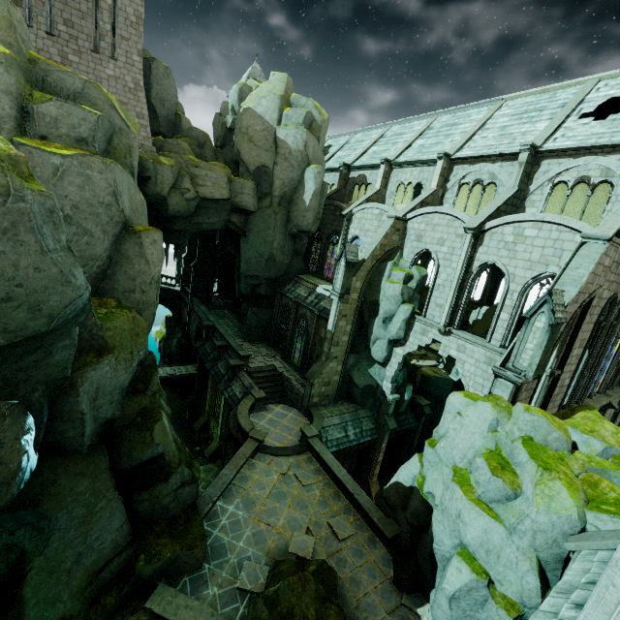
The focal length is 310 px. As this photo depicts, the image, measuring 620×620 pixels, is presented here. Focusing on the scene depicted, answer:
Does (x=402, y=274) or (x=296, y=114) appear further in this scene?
(x=296, y=114)

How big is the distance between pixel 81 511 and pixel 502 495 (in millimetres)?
13950

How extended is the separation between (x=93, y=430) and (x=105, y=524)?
10.5 feet

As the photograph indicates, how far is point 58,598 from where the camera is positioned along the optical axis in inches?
367

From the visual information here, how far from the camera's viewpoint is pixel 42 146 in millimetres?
10922

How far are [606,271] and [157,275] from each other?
2006cm

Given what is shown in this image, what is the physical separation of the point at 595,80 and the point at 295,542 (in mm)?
32079

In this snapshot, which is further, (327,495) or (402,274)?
(402,274)

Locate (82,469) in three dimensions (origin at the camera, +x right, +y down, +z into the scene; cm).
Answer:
(-743, 521, 1013)

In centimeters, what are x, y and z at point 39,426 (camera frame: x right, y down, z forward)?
(-742, 320, 849)

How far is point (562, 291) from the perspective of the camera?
11859 mm

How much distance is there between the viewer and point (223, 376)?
89.4 ft

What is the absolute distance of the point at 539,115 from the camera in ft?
69.0

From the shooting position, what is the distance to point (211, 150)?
27547mm

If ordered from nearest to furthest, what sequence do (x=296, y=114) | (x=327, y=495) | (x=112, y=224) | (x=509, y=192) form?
(x=112, y=224)
(x=327, y=495)
(x=509, y=192)
(x=296, y=114)

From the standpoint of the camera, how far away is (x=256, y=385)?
24578mm

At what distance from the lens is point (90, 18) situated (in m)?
19.2

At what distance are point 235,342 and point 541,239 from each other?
23.7 metres

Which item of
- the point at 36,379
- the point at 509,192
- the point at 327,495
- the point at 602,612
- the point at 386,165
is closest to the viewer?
the point at 602,612

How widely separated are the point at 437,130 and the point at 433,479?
27.9m

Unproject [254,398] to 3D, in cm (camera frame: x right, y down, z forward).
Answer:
(-413, 657, 2297)

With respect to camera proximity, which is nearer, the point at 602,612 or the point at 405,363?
the point at 602,612

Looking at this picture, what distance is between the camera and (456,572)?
409 inches
